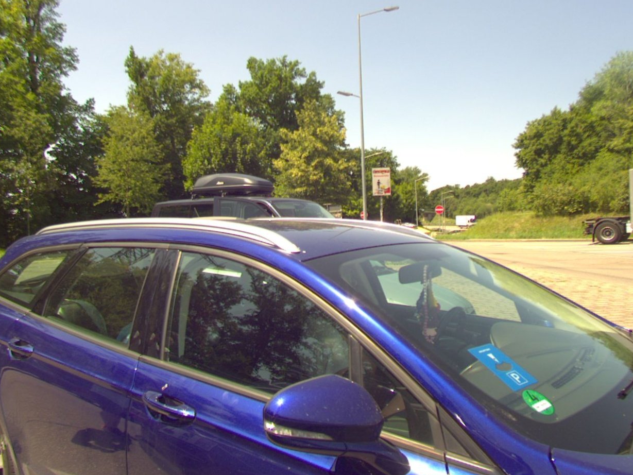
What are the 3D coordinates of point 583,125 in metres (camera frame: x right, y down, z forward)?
(23.95, -9.81, 47.61)

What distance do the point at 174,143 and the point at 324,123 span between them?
111 ft

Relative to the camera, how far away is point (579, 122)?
47809mm

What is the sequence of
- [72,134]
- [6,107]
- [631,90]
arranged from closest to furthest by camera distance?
[6,107], [72,134], [631,90]

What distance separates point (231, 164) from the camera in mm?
34020

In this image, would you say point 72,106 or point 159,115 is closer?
point 72,106

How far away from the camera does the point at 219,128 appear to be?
34.2 metres

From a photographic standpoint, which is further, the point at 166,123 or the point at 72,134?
the point at 166,123

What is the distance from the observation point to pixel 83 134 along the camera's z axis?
1516 inches

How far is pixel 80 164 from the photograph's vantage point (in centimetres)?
3601

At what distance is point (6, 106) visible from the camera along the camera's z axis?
30768 millimetres

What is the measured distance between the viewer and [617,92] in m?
44.1

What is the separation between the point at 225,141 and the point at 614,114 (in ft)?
113

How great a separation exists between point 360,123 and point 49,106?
22.1 m

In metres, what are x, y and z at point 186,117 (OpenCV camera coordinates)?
(-12.87, -11.50, 49.67)

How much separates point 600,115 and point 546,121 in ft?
16.6

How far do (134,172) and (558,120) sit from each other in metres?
38.4

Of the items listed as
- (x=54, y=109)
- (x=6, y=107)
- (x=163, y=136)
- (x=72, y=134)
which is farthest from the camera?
(x=163, y=136)

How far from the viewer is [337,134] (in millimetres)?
24410

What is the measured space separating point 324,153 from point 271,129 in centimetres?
4952

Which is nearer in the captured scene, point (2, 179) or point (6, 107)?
point (2, 179)

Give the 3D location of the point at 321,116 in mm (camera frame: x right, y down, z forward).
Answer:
(216, -5814, 25159)

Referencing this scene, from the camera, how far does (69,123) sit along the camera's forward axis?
3886cm
